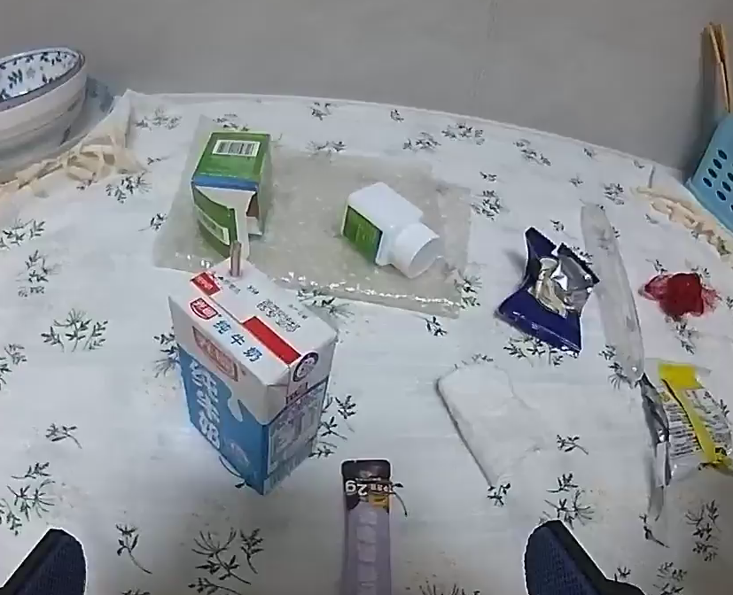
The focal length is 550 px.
How far apart are the spot at column 654, row 14 and the spot at column 602, row 505 in real space, point to point? No need to be exact. Tell me briefly.
53 cm or so.
Please determine how far apart the tipped white bottle seen at column 389, row 228 and the green carton seen at column 231, row 186 are. No need to be exact. Answer in a sentence.
The distance is about 11 cm.
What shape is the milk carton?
a rectangular box
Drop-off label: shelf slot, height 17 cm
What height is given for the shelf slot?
17 cm
What is the depth value of the blue-and-white milk carton seen at column 255, row 389? No need to be exact. Answer in a sentence.
It's 21 cm away.
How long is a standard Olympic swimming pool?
50 metres
Is the green carton seen at column 231, row 186 more distant from the camera than 20 cm? Write 1 for yes and 0 for no.
1
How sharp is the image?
It is a little soft, with small print hard to read.
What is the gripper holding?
nothing
